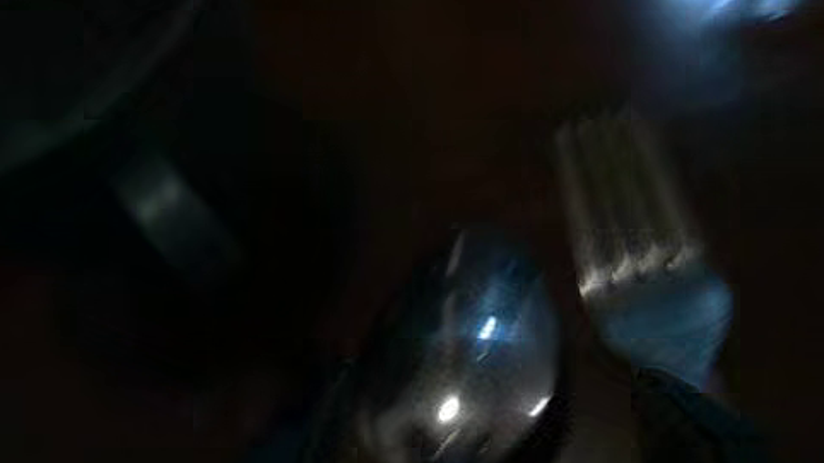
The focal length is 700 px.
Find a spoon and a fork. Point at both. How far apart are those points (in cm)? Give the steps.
Spoon: at (464, 345), depth ≈ 12.0 cm
Fork: at (635, 243), depth ≈ 14.9 cm
Difference in the image plane ≈ 4.4 cm
Depth difference = 14.9 - 12.0 = 2.9 cm
Distance = √(difference in the image plane² + depth difference²) = √(4.4² + 2.9²) = 5.3 cm
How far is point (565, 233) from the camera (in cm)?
15.6
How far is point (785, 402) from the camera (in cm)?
12.3
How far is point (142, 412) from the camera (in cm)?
16.2
